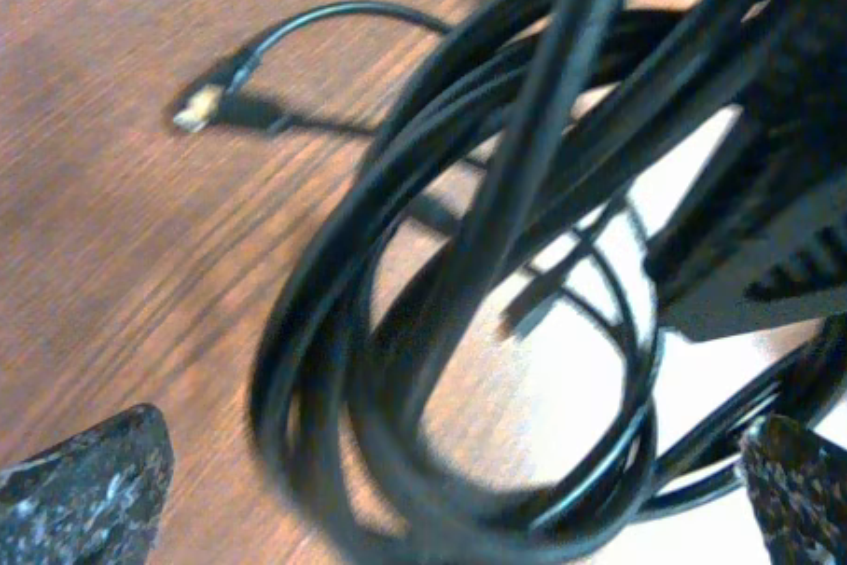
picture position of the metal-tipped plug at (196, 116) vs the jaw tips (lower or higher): higher
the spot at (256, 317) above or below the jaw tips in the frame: above
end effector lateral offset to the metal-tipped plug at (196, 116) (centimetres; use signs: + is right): -11.6
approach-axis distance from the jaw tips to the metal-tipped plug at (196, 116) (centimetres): 17.8
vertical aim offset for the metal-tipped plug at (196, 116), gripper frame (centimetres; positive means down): -0.3
